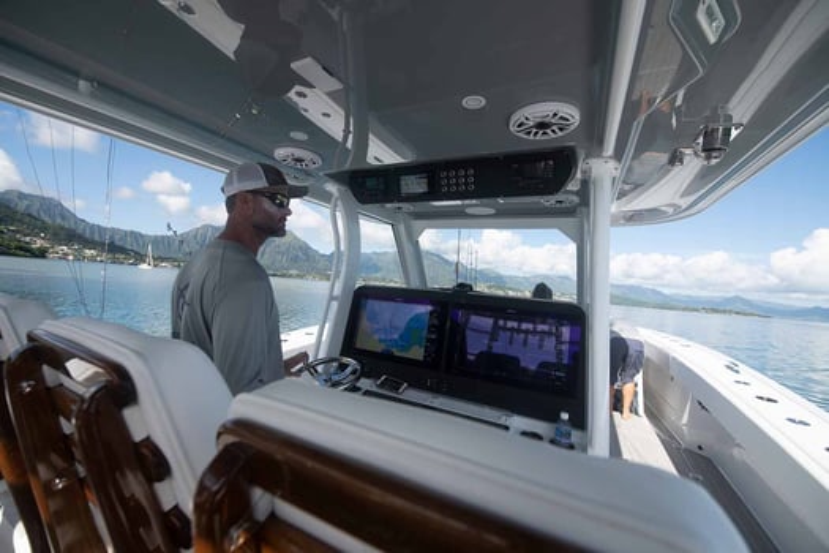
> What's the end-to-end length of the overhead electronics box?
~1.16 m
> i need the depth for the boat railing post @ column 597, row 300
~1.39 m
